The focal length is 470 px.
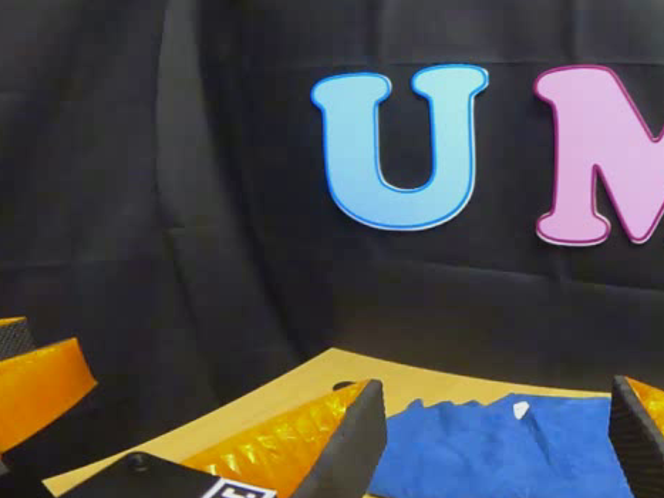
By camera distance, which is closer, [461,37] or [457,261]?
[461,37]

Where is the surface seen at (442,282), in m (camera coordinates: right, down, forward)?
(0.196, 0.070, 0.799)

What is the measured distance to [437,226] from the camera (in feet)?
2.511

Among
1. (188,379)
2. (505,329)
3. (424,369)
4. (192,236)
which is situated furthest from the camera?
(188,379)

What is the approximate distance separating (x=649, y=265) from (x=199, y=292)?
3.070ft

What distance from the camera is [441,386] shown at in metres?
0.825

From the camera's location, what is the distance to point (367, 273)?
2.928 feet

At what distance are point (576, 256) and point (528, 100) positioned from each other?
0.292 meters

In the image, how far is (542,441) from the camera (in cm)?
57.3

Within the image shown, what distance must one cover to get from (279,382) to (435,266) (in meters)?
0.415

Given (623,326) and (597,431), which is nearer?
(597,431)

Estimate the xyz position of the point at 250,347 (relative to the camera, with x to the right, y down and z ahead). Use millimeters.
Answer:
(-210, 268, 1075)

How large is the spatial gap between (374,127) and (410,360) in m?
0.531

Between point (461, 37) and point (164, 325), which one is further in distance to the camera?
point (164, 325)

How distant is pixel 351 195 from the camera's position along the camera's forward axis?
0.837m

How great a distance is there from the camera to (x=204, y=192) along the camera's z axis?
0.994m

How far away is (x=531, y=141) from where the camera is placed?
0.621 meters

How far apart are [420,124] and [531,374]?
55.3 centimetres

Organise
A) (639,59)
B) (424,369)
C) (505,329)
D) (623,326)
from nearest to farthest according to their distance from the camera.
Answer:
(639,59) → (623,326) → (505,329) → (424,369)

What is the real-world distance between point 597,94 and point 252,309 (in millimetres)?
866

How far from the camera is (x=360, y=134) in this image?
0.788 m

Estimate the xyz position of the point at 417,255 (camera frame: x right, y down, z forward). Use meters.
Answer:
(0.153, 0.013, 0.810)

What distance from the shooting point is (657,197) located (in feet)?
1.706
